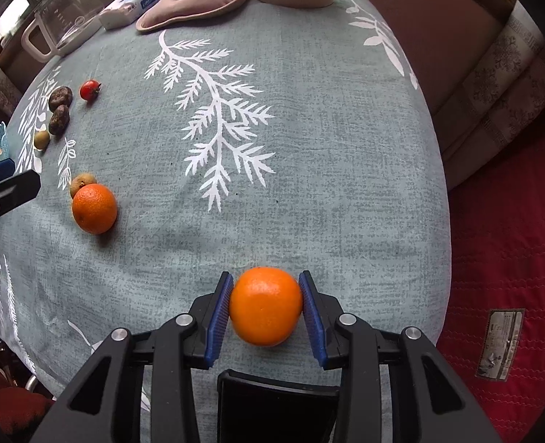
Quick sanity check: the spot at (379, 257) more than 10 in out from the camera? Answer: no
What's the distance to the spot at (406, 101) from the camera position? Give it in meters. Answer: 0.156 m
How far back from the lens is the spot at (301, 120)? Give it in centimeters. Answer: 15.9 cm
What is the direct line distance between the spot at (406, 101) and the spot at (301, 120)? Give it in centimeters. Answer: 10.6 cm
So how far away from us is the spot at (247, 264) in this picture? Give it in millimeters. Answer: 139 mm
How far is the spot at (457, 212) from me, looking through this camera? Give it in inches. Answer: 27.7 in
